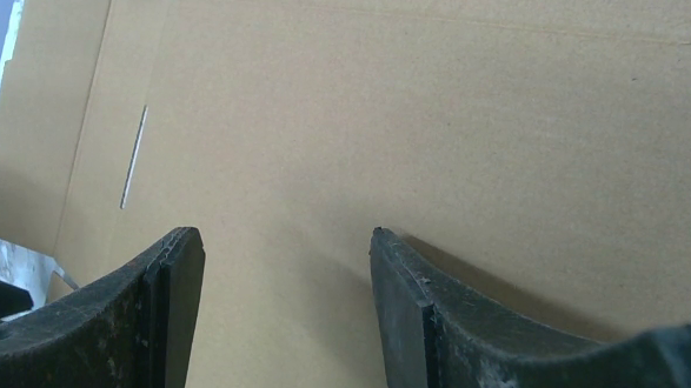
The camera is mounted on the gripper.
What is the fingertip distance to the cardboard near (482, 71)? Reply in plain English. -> Distance from the claw tips to the cardboard near (482, 71) is estimated at 72 mm.
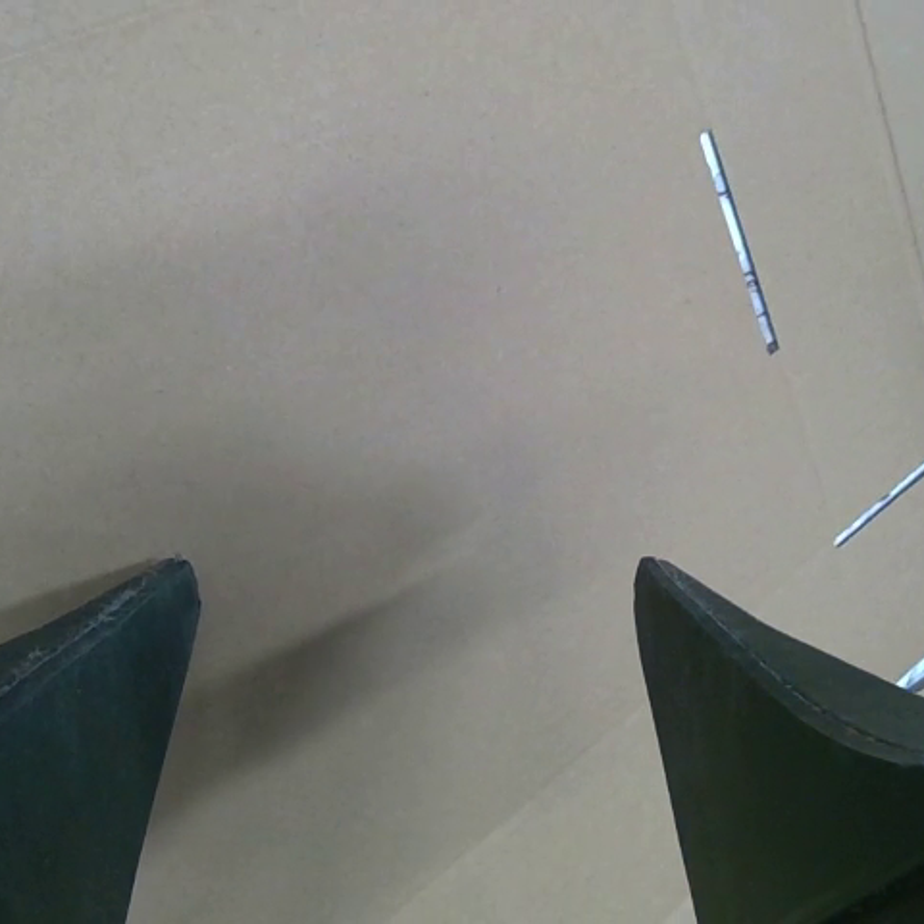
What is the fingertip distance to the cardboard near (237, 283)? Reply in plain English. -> Distance from the claw tips to the cardboard near (237, 283) is estimated at 63 mm.
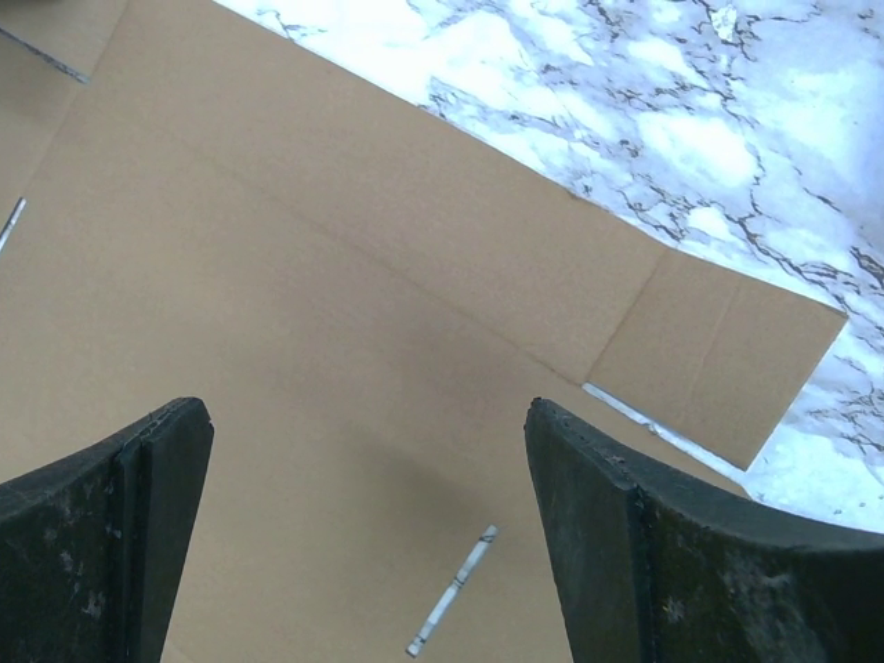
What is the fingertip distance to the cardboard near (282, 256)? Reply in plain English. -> Distance from the claw tips to the cardboard near (282, 256) is estimated at 118 mm.
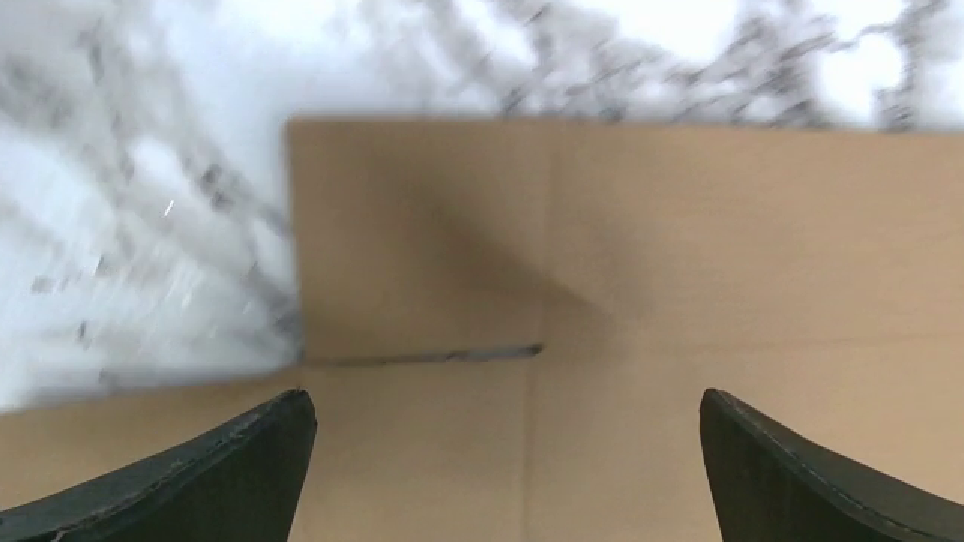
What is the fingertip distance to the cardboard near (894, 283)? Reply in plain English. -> Distance from the claw tips to the cardboard near (894, 283) is estimated at 124 mm.
